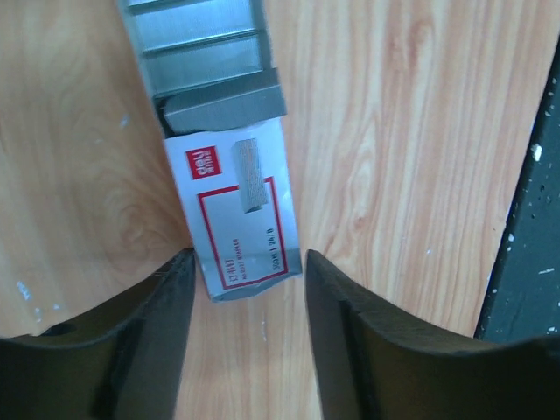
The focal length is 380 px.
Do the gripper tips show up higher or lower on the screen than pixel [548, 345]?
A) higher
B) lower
A)
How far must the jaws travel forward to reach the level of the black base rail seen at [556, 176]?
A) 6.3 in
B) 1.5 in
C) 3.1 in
B)
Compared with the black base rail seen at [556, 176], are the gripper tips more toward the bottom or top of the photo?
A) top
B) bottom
B)
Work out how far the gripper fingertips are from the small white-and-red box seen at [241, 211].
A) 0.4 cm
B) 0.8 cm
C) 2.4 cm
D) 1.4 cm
C)
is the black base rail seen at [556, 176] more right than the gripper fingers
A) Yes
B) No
A)
